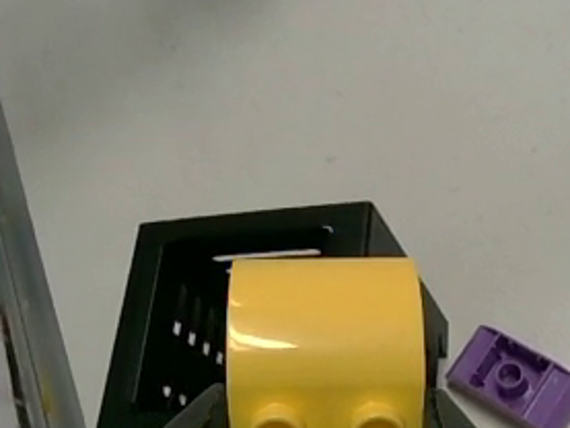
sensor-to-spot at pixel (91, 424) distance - 47.8 cm
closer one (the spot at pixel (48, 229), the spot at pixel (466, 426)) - the spot at pixel (466, 426)
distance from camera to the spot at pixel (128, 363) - 32.5 cm
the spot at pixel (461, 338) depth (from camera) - 40.9 cm
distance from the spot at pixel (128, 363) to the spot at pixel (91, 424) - 17.4 cm
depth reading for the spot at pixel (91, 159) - 58.8 cm
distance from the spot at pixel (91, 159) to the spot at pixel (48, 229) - 5.8 cm
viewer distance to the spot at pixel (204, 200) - 52.7 cm
